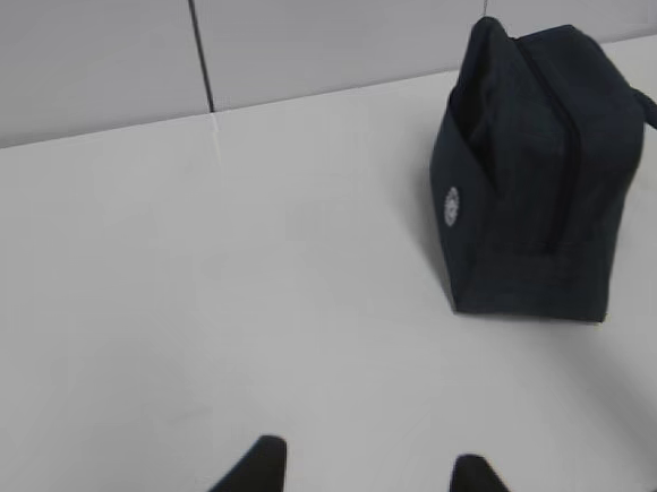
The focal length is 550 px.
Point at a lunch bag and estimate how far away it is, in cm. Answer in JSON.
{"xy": [532, 179], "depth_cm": 34.0}
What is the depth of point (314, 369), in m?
0.38
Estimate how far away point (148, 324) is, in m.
0.41
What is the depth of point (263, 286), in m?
0.43
